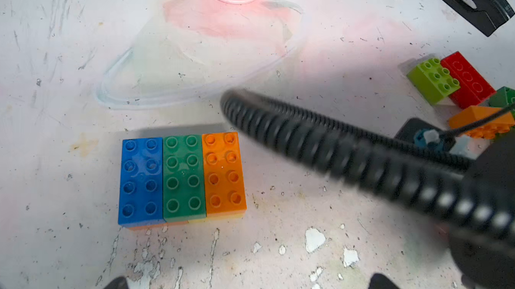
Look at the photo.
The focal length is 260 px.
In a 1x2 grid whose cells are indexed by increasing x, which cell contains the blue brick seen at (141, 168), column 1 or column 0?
column 0
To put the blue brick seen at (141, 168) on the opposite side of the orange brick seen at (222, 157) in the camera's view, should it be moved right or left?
right
